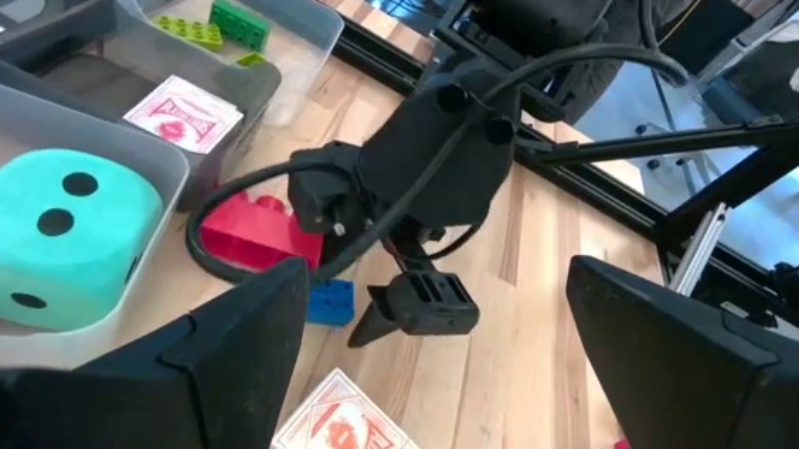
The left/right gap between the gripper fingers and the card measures 191 mm to the left.
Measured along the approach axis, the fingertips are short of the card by 279 mm.
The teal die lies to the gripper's left.
